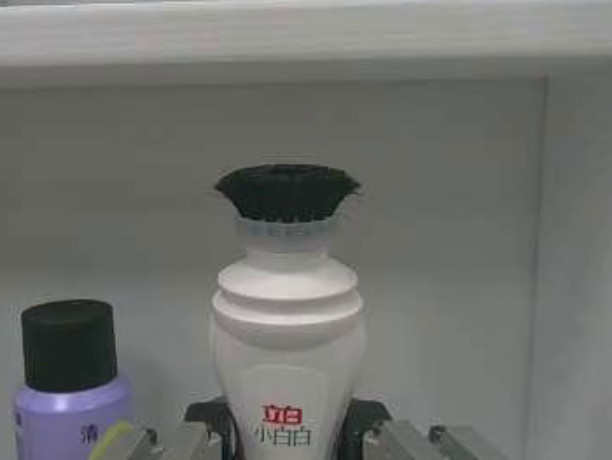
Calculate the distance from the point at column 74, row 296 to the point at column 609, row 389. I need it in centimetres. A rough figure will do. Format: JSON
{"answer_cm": 21}
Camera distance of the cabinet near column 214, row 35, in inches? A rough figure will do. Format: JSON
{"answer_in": 7}
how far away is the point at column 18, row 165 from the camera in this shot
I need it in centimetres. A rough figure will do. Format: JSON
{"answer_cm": 28}
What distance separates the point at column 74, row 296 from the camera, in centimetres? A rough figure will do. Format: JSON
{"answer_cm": 29}
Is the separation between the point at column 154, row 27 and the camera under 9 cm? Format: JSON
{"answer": false}
